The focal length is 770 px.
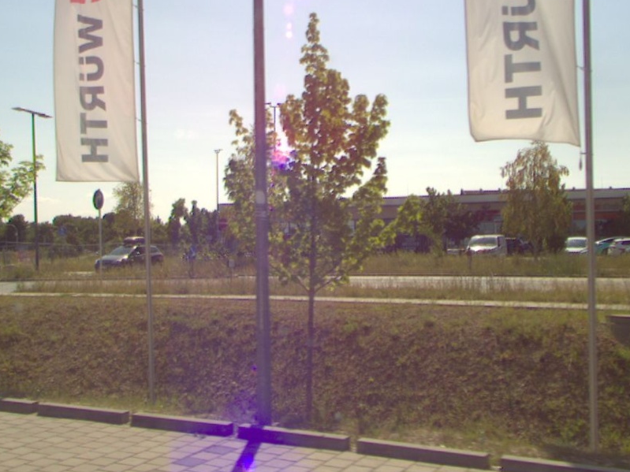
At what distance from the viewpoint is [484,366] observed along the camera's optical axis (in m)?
12.2

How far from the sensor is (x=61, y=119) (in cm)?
1299

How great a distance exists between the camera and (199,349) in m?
14.6

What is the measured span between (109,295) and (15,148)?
5.33 meters

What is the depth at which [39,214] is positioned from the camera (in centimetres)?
3310

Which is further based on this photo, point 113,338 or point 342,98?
point 113,338

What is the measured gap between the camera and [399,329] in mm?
13485

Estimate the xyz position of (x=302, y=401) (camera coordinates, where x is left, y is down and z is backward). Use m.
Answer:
(0.22, 2.61, -12.65)

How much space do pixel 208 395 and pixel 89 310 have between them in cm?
454

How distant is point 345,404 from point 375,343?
132 centimetres

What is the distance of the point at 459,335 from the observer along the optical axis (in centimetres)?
1297

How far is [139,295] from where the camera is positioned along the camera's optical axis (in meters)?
17.8

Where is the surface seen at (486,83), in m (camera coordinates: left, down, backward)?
(-2.23, -1.92, -10.39)

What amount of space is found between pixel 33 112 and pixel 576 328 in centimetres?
2711

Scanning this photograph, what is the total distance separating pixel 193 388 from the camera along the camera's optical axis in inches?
543

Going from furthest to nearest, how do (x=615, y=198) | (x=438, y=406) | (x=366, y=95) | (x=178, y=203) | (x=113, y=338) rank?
1. (x=615, y=198)
2. (x=178, y=203)
3. (x=113, y=338)
4. (x=438, y=406)
5. (x=366, y=95)

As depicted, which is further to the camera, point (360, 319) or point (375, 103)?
point (360, 319)

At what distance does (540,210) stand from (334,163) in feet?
93.6

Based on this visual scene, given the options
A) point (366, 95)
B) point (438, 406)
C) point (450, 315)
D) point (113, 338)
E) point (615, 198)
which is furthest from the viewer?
point (615, 198)

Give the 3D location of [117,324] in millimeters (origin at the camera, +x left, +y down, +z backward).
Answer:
(4081, 1752, -15709)

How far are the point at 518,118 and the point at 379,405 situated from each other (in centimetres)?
472

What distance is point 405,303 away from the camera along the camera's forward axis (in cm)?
1514

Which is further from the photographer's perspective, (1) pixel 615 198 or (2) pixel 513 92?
(1) pixel 615 198
